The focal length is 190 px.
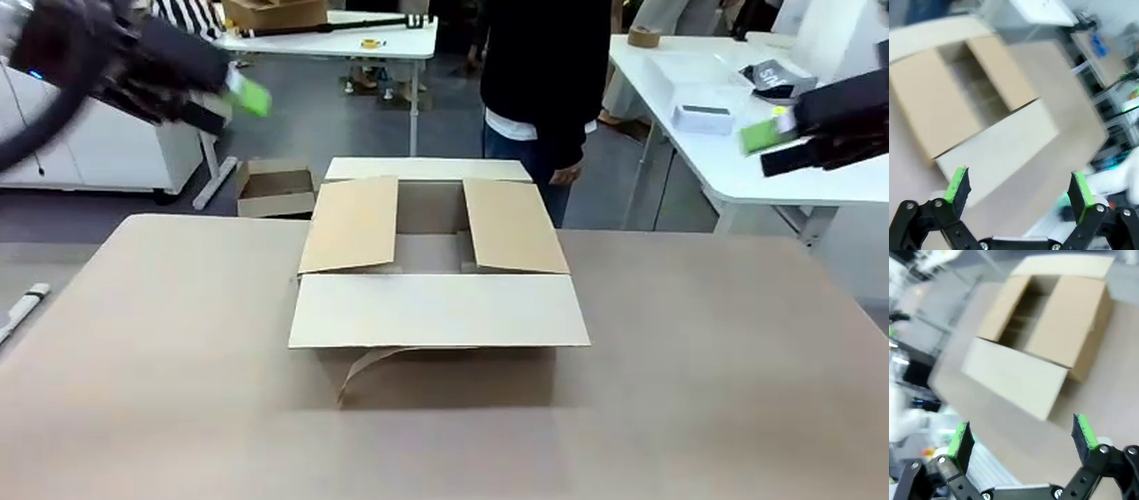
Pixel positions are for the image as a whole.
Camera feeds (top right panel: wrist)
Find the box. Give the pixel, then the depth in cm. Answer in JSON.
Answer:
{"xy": [963, 99], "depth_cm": 42.5}

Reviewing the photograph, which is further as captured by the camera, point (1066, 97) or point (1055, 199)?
point (1066, 97)

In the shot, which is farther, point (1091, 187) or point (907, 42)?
point (1091, 187)

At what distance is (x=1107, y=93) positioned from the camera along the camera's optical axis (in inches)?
59.06

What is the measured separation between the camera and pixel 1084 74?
2152 mm

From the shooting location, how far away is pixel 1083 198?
105mm

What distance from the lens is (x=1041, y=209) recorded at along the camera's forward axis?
0.551 meters

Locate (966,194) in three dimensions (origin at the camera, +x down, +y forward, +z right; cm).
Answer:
(5.2, 13.1, -3.5)

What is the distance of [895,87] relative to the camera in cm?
34.5

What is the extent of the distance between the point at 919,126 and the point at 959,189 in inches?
10.92

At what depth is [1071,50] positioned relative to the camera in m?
2.772

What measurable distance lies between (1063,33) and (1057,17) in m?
1.770

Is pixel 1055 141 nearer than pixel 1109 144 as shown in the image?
Yes

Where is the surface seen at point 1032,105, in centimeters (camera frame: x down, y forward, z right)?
(-5.6, 53.4, 5.3)

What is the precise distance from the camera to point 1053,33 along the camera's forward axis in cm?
258.0

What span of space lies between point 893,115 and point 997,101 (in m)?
0.320

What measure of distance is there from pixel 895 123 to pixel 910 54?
0.578 feet

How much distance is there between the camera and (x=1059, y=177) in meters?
0.635
